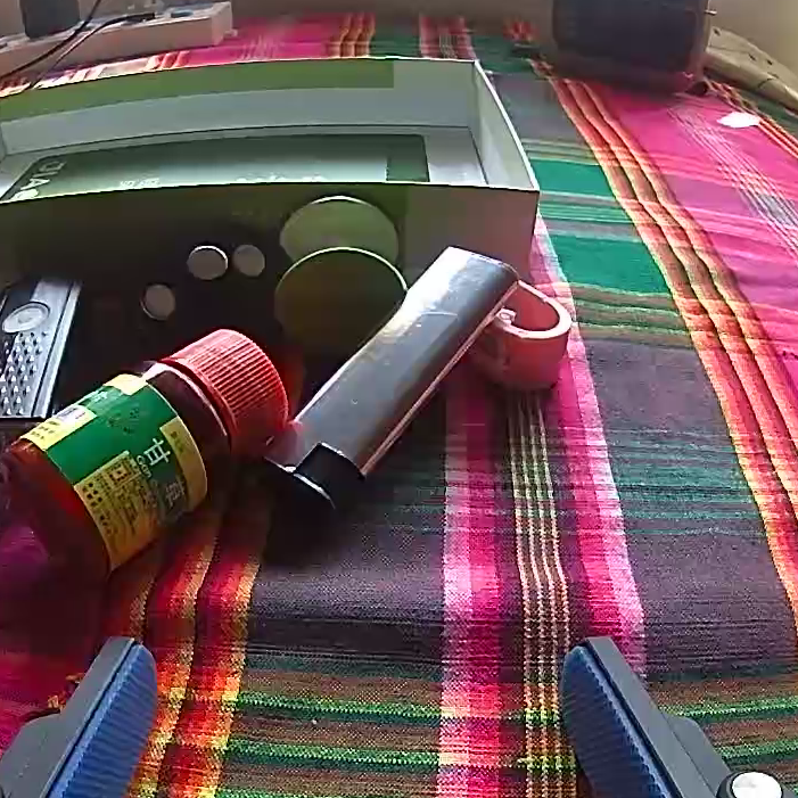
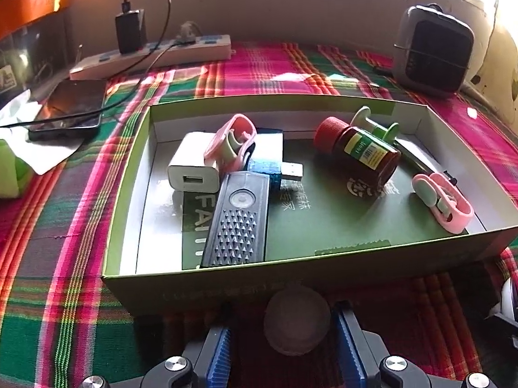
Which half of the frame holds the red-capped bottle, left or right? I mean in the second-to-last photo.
Left

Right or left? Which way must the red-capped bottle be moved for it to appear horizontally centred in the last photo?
Left

